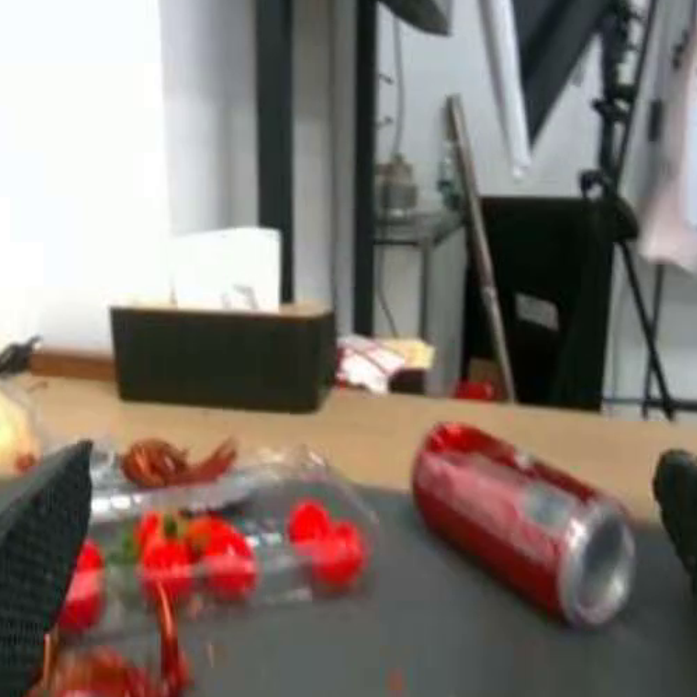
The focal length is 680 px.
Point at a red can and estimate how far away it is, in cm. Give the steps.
Location: (522, 517)
Edge pixels: (415, 457), (631, 587)
Size in the image = √((631 − 415)² + (587 − 457)²) = 252 px
Real size ≈ 14.7 cm
Distance from the camera = focal length × real size / size in the image = 680 × 14.7 / 252 = 39.7 cm
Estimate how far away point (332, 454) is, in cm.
60.9
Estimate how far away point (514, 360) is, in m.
2.621
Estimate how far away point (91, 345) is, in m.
0.843
